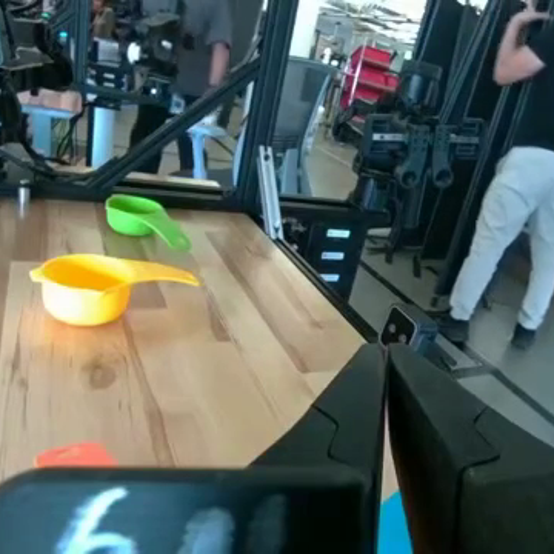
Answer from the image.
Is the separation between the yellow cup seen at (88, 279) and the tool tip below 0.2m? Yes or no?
no
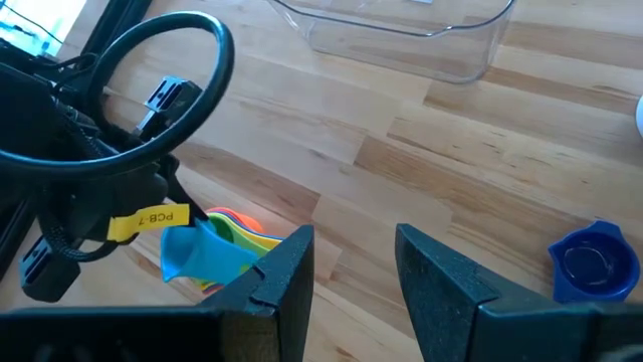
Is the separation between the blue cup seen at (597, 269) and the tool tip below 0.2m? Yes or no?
no
